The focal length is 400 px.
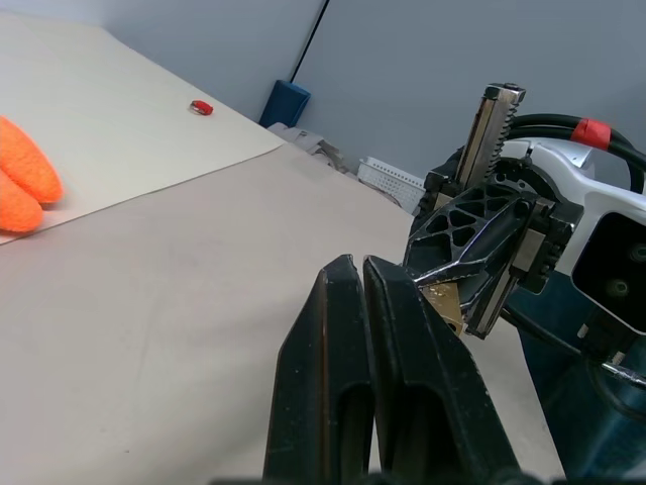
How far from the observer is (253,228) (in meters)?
0.374

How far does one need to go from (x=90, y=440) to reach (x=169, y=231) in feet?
0.571

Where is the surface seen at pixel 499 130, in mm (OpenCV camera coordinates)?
(69, -45, 154)

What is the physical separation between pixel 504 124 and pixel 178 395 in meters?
0.192

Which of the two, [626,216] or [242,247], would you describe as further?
[242,247]

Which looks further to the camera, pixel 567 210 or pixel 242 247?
pixel 242 247

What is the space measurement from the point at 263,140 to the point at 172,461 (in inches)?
20.78

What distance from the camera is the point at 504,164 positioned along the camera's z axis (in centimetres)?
18.1

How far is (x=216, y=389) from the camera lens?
20.9cm

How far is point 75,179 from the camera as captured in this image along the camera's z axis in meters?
0.303

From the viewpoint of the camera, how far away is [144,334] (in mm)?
217

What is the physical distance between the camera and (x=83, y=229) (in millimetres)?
263

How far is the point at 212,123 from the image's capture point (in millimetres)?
579

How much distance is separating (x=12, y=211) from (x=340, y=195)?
413mm

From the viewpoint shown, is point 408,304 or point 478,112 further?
point 478,112

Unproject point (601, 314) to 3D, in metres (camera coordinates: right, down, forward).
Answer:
(0.122, 0.030, 0.171)

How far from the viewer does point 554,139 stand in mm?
180
